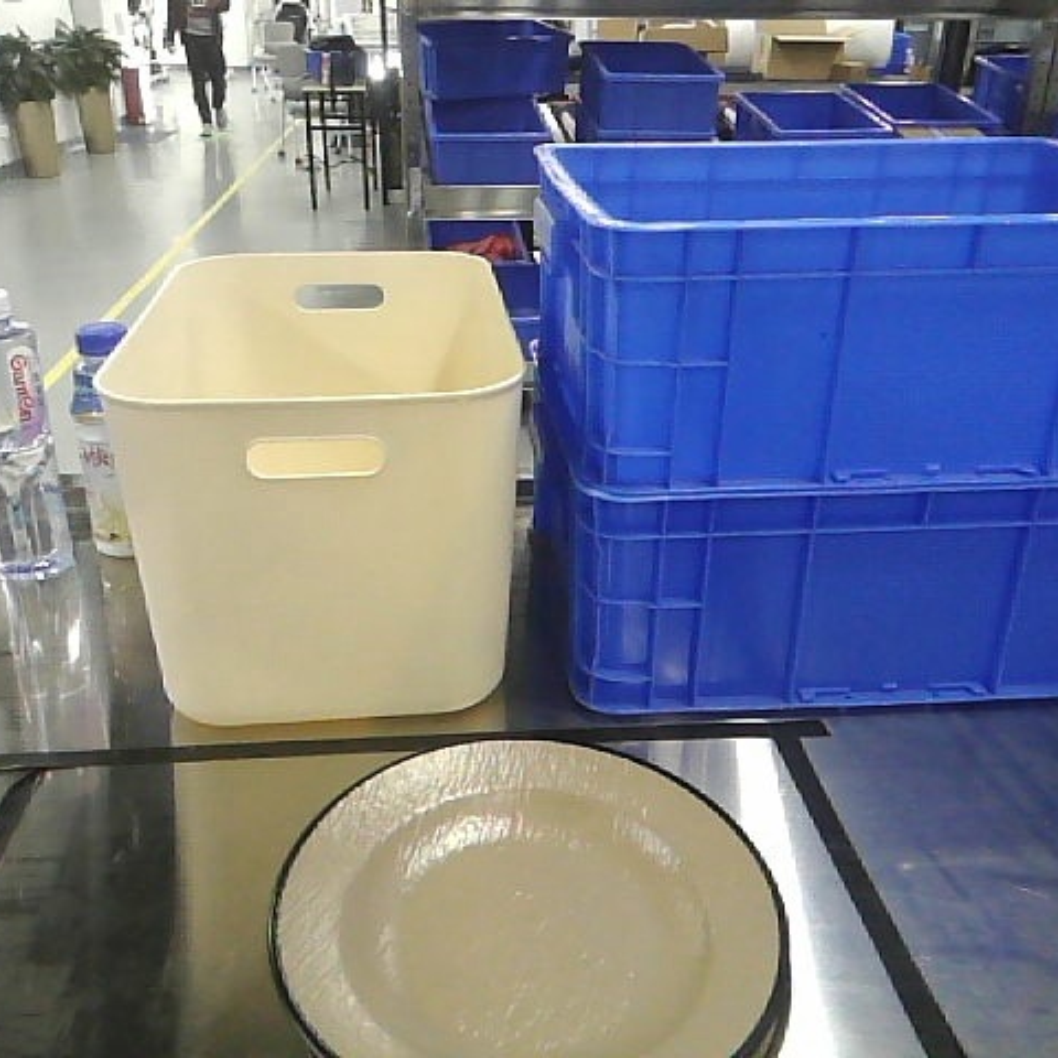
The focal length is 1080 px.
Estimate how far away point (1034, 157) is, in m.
0.878
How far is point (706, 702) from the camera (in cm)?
71.5
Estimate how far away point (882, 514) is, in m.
0.675
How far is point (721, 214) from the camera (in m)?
0.885
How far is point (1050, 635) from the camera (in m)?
0.719
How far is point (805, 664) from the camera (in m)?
0.716
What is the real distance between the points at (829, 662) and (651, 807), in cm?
22.8
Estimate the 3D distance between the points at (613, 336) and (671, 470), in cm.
8.8
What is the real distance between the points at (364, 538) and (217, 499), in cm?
8.8
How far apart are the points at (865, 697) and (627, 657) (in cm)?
16.8
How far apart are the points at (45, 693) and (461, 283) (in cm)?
46.5
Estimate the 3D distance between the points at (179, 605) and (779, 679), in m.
0.388
